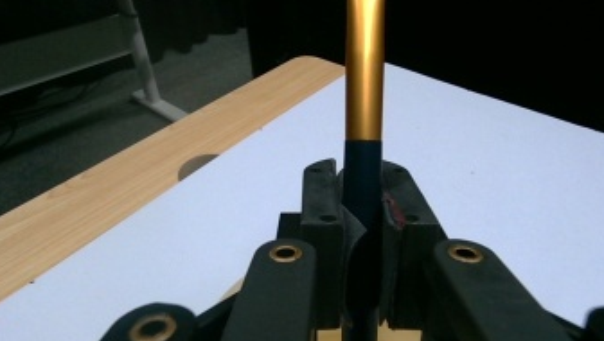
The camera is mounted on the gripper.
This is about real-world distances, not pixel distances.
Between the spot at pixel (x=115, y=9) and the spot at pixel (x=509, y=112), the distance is 158 cm.
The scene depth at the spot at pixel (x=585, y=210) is 27 cm.
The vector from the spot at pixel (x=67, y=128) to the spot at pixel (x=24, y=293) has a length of 160 cm.
